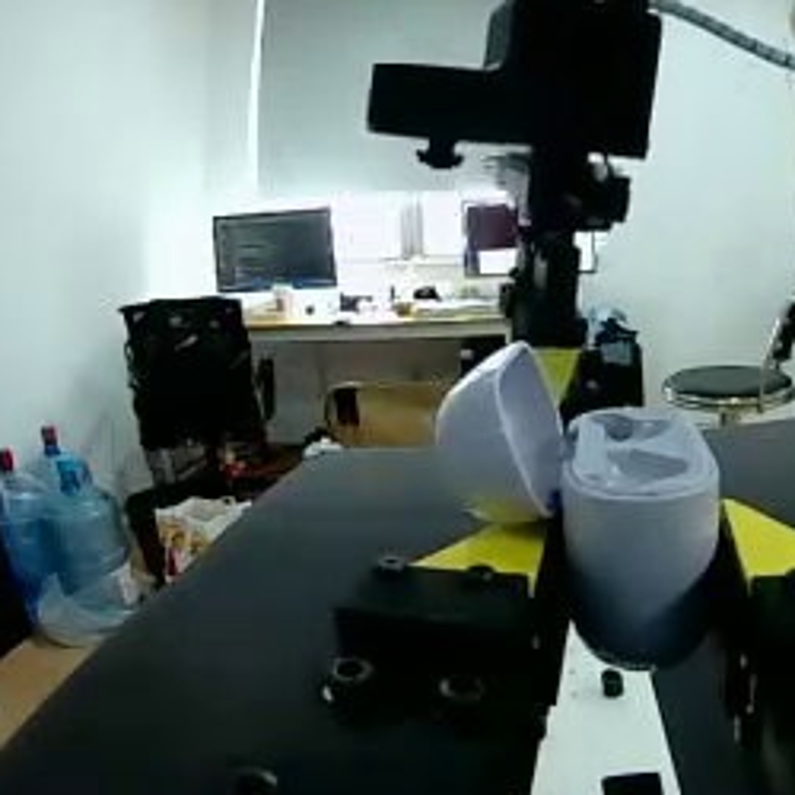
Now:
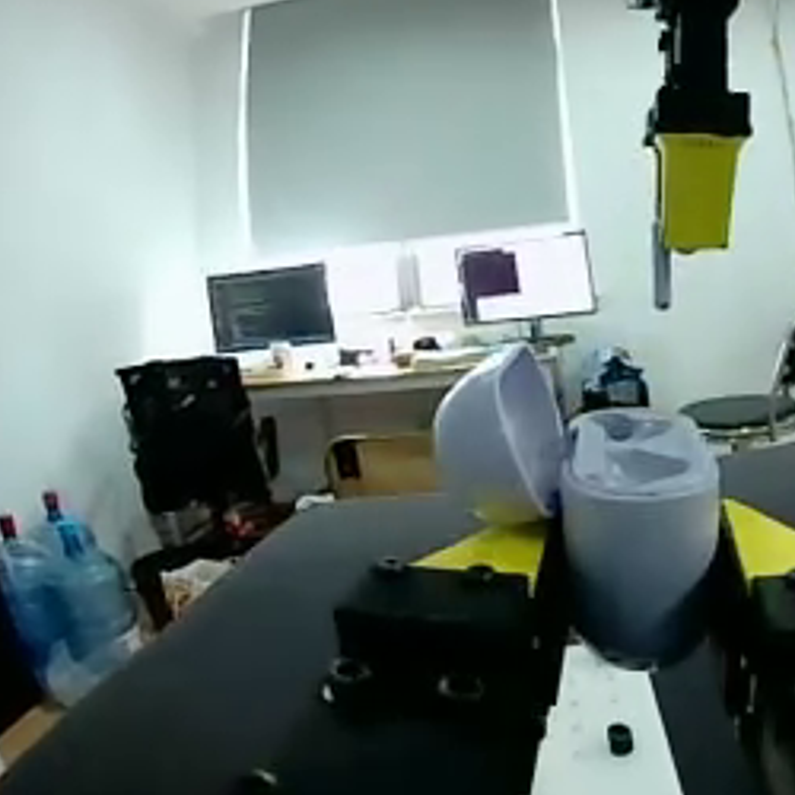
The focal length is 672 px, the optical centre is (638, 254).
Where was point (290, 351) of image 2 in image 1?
[292, 294]
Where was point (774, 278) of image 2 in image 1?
[772, 251]
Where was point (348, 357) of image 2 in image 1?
[348, 303]
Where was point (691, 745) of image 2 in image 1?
[673, 693]
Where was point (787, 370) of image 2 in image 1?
[779, 345]
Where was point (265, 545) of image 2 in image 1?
[277, 490]
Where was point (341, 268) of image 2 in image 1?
[347, 214]
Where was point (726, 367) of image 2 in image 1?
[720, 336]
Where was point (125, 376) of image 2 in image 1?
[129, 314]
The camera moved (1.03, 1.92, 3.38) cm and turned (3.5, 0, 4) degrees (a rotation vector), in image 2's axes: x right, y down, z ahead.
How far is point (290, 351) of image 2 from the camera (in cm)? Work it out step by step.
Match in image 1: (292, 294)
Lens distortion: too large to triangulate
Depth: about 240.3 cm
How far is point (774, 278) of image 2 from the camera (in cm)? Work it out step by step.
Match in image 1: (772, 251)
Lens distortion: small
Corrected for the turn = (772, 251) rotated by (-3.5, 0, -4) degrees = (773, 283)
Disparity in y = 283 - 278 = 5 px, too small to triangulate
Depth: about 304.6 cm
